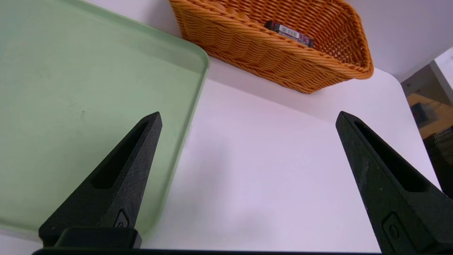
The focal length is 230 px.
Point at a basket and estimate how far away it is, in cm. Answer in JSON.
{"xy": [221, 23], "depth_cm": 25.7}
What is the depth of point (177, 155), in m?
0.241
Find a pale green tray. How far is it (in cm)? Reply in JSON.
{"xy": [96, 71], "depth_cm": 26.5}
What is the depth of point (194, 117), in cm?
27.8
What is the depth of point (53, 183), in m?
0.195
